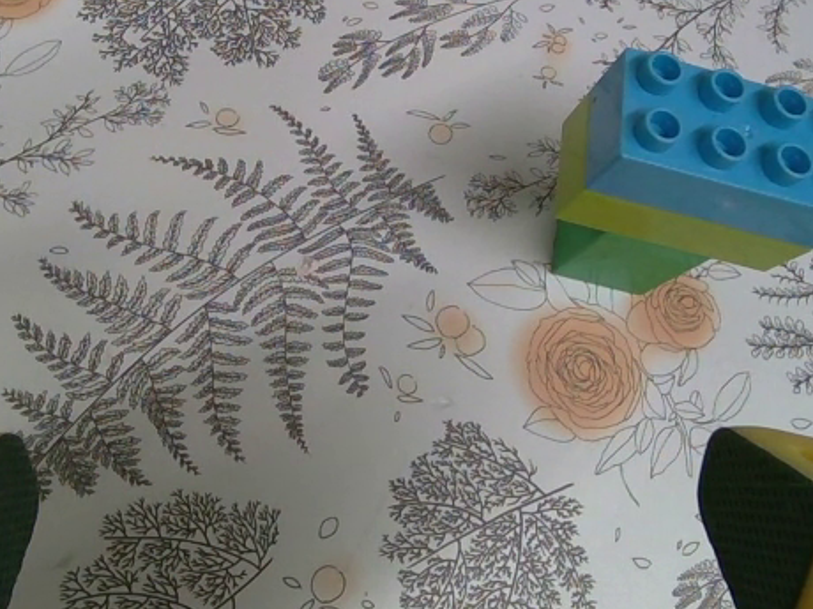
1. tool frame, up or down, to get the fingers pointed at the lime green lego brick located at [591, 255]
down
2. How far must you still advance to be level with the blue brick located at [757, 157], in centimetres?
8.1 centimetres
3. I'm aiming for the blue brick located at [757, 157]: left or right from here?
right
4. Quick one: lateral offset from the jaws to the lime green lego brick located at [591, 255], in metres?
0.071 metres to the right
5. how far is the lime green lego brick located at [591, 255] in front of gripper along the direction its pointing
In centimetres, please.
11.4 centimetres
